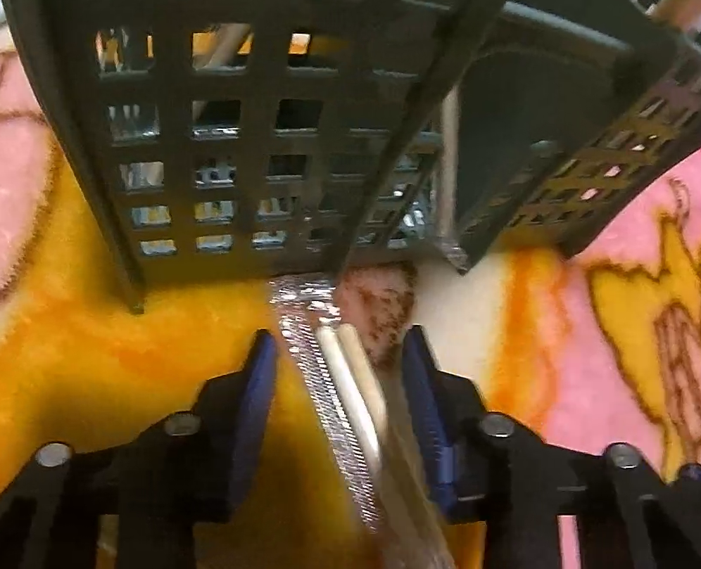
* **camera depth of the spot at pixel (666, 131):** 10 centimeters
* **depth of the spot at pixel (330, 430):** 12 centimeters
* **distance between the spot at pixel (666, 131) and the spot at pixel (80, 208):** 18 centimeters
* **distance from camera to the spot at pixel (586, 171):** 11 centimeters
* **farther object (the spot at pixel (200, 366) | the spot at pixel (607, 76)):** The spot at pixel (200, 366)
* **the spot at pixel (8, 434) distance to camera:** 9 centimeters
